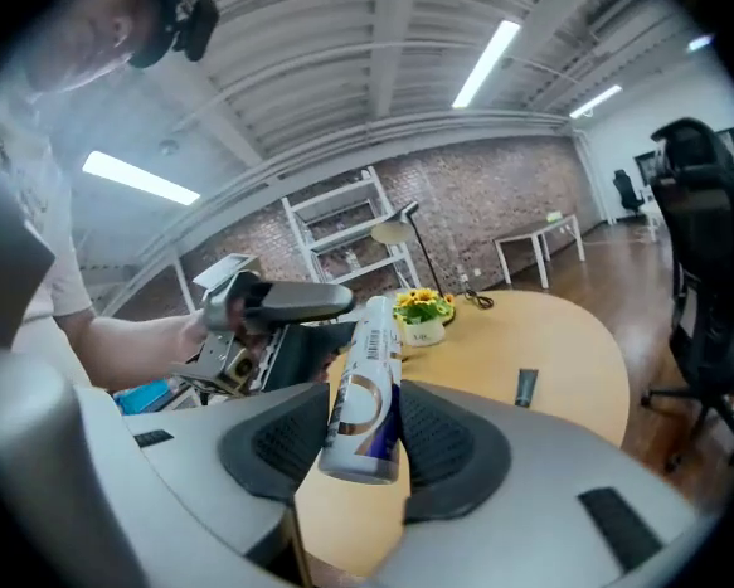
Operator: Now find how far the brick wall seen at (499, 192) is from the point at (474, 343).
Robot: That's roughly 3.3 m.
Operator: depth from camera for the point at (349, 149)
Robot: The point at (349, 149) sits about 2.3 m away.
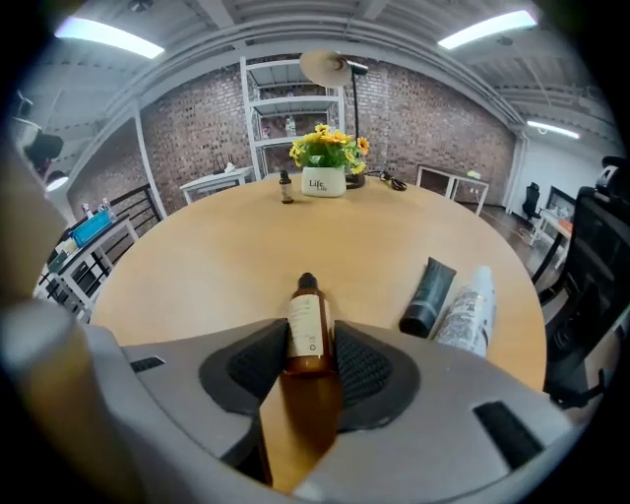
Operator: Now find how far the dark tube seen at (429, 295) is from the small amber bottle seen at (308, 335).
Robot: That's roughly 0.1 m.
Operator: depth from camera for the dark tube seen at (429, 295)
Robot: The dark tube seen at (429, 295) sits about 0.1 m away.
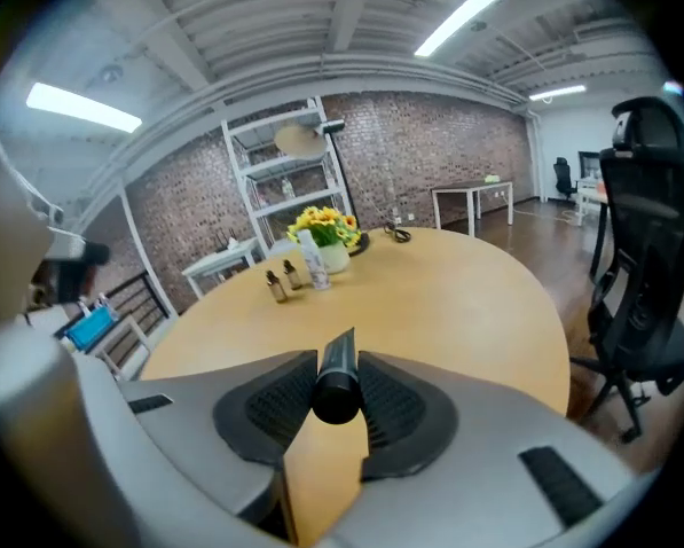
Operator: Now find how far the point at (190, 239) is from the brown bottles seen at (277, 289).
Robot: That's roughly 2.7 m.
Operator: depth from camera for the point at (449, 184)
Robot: The point at (449, 184) sits about 2.5 m away.
